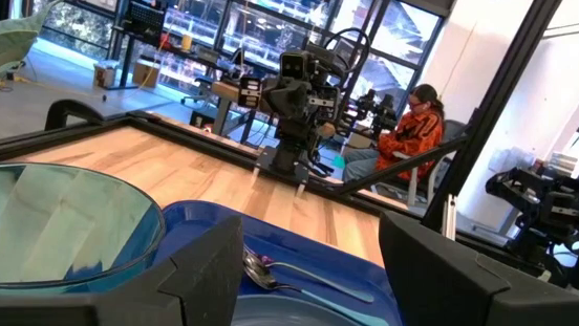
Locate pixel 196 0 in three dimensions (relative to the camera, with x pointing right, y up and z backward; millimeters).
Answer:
(-1229, 2143, -4453)

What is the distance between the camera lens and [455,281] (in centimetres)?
6.7

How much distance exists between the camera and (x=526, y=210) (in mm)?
765

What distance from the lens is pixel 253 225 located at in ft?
1.627

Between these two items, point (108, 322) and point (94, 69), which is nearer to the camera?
point (108, 322)

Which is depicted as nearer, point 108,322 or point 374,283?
point 108,322

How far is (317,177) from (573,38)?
197.57 inches

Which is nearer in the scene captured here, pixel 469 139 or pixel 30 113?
pixel 469 139

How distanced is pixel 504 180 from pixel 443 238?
88.2cm

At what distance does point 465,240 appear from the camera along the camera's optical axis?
2.637 feet

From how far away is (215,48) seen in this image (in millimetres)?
4613

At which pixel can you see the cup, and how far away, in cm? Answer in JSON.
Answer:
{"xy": [34, 229], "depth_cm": 15.8}

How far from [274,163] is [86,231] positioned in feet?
2.030

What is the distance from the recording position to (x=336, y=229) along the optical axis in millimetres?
644

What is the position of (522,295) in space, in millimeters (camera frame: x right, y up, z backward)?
(39, -22, -58)

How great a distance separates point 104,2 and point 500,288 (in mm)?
5414

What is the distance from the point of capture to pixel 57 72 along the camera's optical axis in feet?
13.745

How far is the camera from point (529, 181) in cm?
77.7
